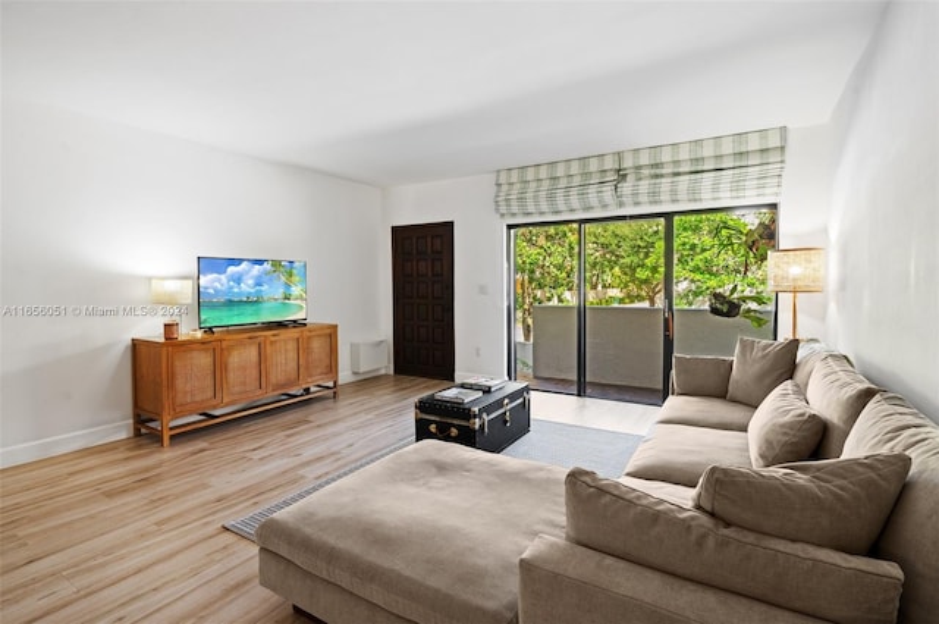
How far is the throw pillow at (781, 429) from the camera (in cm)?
172.4
